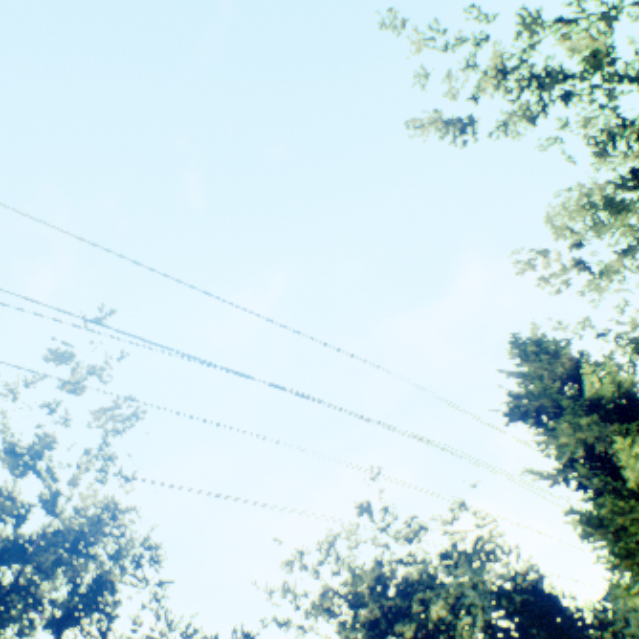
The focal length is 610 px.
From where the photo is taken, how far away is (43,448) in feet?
64.4

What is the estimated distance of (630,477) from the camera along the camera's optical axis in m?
20.9

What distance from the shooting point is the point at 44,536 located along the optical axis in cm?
1961

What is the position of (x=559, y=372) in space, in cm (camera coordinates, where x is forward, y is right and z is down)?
(2454, 854, 205)

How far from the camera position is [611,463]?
23035 millimetres

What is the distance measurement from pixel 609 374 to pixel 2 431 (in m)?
21.9

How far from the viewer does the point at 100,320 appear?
70.7ft

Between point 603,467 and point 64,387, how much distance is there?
748 inches

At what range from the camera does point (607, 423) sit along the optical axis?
72.1 ft

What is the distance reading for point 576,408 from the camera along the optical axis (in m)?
22.6

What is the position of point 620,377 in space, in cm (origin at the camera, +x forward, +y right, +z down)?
(2308, 997, 210)

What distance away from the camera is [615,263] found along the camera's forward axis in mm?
24046

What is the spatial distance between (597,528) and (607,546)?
2.62 ft

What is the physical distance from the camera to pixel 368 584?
1703 inches

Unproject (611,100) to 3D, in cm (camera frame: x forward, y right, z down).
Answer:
(2093, 864, -667)
